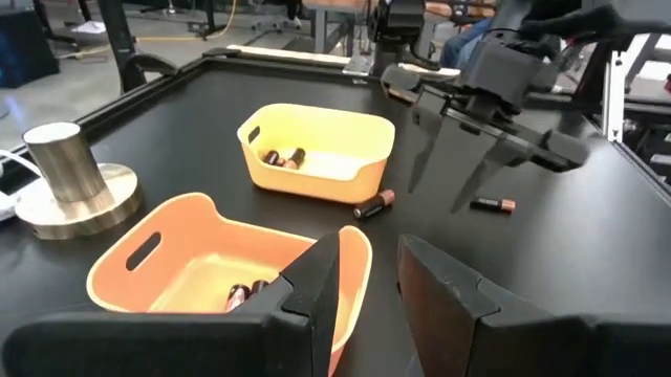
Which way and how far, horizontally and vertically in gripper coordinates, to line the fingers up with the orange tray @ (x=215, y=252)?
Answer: Shift 11.6 centimeters to the left and 9.2 centimeters down.
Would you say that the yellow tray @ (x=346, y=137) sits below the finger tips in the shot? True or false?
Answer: False.
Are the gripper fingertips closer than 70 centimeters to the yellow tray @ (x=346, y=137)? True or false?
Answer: true
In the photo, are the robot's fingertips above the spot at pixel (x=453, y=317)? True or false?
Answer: True.
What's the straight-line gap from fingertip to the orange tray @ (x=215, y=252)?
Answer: Estimated at 21.6 centimeters.
